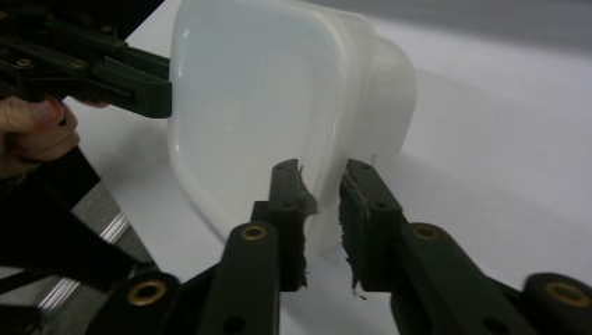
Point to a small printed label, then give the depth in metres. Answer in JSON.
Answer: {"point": null, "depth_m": null}
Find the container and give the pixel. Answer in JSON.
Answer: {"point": [265, 105]}
